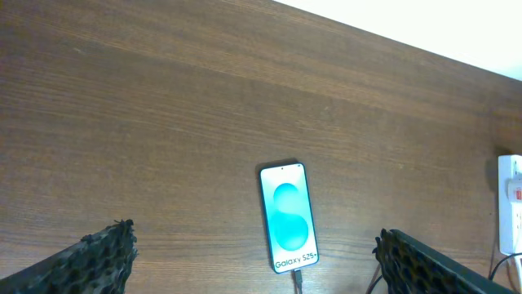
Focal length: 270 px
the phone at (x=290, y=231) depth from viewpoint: 40 cm
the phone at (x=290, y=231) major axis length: 16 cm
